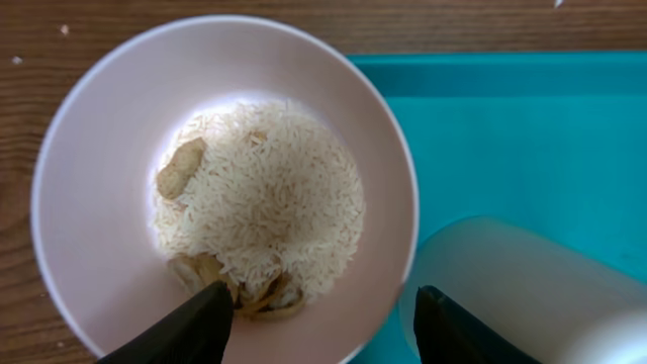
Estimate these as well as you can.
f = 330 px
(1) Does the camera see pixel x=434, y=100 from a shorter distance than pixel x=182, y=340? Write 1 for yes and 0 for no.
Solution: 0
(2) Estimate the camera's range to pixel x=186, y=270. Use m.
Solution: Roughly 0.135 m
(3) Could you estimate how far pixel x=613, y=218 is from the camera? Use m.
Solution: Roughly 0.147 m
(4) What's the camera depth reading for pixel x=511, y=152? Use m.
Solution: Roughly 0.147 m
